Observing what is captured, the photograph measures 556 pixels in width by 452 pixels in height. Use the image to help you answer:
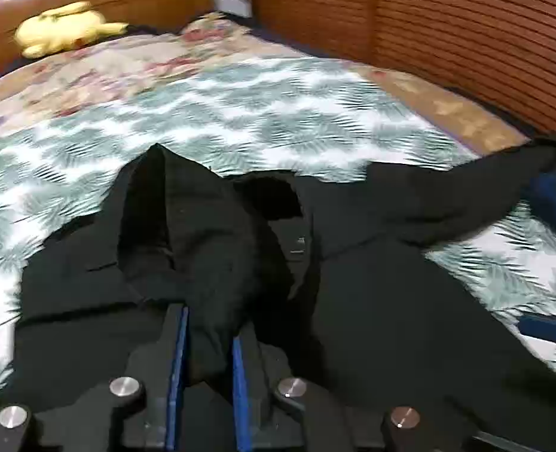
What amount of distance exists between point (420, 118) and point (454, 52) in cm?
35.7

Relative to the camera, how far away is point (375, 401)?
0.270 metres

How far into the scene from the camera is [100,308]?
32.1cm

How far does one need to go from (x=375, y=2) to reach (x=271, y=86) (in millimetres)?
505

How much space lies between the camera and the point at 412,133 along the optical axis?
24.30 inches

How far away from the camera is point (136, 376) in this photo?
0.075 m

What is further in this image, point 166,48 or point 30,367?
point 166,48

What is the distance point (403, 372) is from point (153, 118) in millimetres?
681

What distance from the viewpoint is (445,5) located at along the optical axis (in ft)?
2.471

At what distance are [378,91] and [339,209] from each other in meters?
0.381

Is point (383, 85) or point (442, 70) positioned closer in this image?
point (383, 85)

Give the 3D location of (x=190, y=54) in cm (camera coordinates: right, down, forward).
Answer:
(-29.0, -60.6, 116.7)

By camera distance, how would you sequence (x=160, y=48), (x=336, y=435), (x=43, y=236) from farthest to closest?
(x=160, y=48)
(x=43, y=236)
(x=336, y=435)

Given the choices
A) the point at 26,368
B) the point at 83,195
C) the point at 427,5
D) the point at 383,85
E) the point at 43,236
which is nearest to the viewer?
the point at 26,368

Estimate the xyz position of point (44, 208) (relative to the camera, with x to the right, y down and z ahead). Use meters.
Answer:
(-0.351, -0.026, 0.476)

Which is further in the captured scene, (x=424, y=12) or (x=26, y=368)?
(x=424, y=12)

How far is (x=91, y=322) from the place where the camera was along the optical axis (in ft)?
1.015

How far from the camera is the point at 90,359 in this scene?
0.277m

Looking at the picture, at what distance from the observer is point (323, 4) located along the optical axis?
114.4 cm

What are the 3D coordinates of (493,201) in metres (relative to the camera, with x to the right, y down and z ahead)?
(0.321, -0.034, 0.474)

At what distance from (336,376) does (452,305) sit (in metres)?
0.144

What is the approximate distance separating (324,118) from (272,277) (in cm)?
61.1

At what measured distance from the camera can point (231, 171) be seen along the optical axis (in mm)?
553
